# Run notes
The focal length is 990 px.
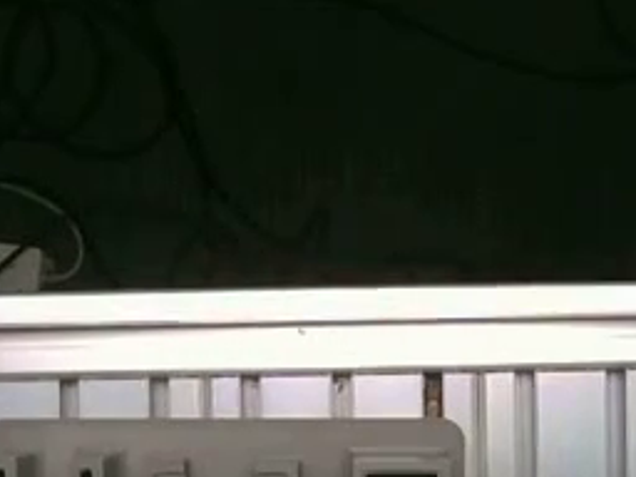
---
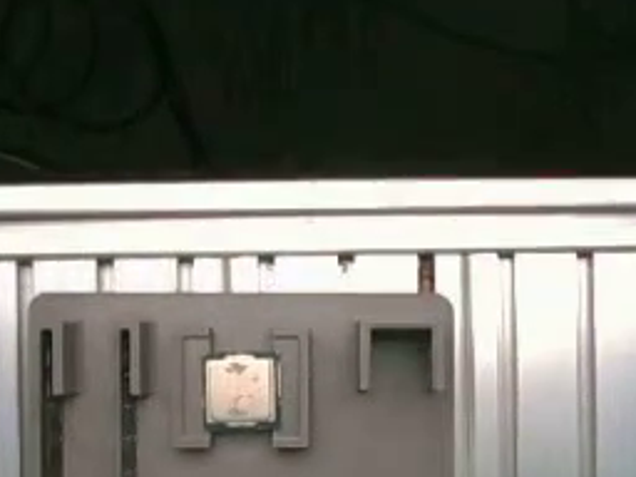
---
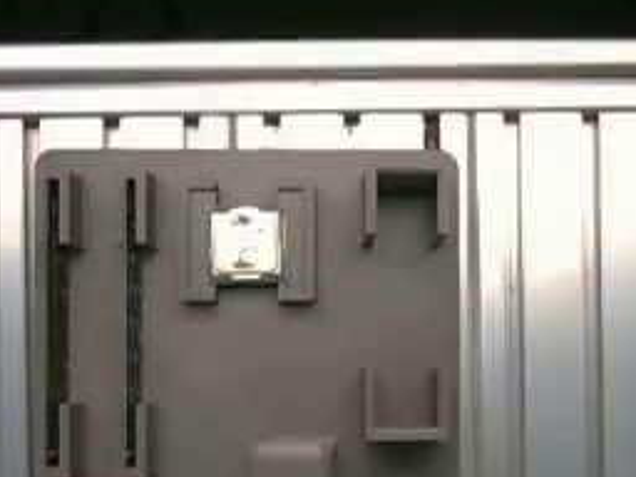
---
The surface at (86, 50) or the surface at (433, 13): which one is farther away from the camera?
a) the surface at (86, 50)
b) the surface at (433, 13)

b)

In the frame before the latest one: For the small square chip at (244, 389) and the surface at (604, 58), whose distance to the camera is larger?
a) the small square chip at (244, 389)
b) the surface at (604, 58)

b)

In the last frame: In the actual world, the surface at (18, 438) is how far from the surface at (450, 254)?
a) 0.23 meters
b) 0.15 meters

a)

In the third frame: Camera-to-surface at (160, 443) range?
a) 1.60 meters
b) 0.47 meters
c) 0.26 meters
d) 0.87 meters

b)

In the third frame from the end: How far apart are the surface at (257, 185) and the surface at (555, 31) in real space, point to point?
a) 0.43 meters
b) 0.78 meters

a)

